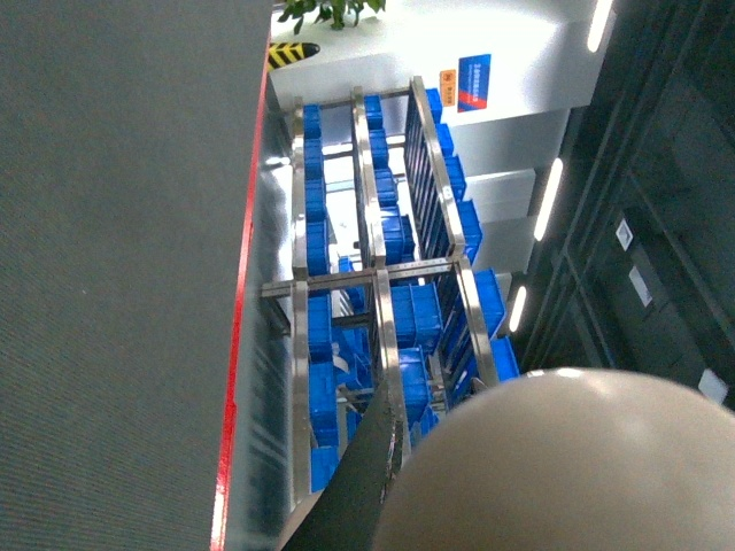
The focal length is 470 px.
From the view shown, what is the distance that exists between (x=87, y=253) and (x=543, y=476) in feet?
0.97

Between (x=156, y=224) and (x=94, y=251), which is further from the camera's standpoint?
(x=156, y=224)

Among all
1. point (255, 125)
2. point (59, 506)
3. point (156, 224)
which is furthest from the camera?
point (255, 125)

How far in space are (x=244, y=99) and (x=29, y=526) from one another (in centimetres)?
61.6

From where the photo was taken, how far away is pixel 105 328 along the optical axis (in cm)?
28.4

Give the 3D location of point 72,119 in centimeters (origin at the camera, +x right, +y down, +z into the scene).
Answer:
(-19.1, -10.4, 28.5)

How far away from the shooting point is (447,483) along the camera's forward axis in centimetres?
7.6

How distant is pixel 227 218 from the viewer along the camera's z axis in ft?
1.76

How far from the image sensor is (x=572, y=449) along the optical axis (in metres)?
0.07

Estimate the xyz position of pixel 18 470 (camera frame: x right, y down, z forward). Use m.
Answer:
(-0.165, 0.085, 0.209)

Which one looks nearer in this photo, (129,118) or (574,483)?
(574,483)

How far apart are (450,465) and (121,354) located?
11.08 inches

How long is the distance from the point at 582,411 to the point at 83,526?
0.27m

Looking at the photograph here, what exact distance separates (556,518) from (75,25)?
1.270 ft

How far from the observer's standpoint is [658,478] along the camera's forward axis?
66 millimetres

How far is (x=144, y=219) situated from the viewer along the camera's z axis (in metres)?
0.35

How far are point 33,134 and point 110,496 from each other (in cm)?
21.0

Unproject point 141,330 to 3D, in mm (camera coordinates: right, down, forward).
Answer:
(-167, 32, 324)

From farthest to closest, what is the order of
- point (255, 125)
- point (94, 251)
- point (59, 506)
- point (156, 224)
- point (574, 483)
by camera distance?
point (255, 125)
point (156, 224)
point (94, 251)
point (59, 506)
point (574, 483)

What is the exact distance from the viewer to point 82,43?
0.31 meters

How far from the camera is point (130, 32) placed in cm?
37.3

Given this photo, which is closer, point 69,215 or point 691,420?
point 691,420

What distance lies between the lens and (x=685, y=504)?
0.06 meters
